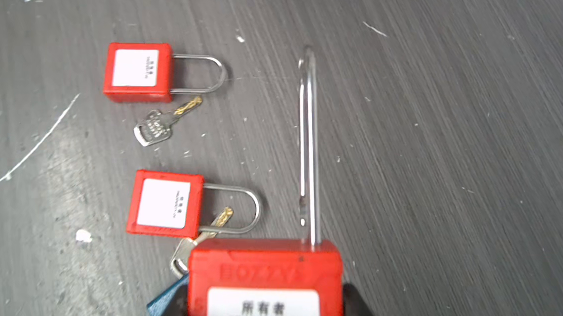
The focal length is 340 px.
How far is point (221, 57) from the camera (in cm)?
27.5
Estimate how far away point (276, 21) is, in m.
0.287
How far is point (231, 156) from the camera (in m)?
0.253
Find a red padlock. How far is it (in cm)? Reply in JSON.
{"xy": [138, 76], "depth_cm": 24.4}
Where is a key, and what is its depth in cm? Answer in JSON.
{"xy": [152, 129], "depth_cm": 25.2}
